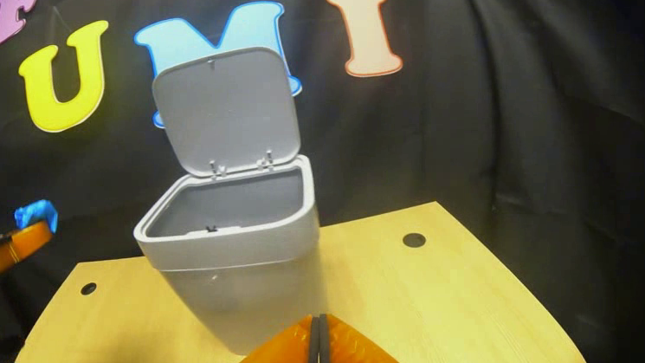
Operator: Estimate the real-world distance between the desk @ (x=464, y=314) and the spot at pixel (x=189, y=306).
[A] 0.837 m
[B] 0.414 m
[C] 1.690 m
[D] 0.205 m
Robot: [B]
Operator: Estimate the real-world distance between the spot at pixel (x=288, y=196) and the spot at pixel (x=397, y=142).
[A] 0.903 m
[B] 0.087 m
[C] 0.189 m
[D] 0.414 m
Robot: [D]
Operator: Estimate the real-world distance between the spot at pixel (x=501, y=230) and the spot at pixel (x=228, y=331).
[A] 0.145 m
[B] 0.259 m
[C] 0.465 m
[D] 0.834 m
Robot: [D]
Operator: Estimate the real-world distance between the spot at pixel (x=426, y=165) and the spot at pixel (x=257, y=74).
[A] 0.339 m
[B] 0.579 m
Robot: [B]
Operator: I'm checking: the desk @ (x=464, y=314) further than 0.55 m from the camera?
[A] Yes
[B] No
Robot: [B]
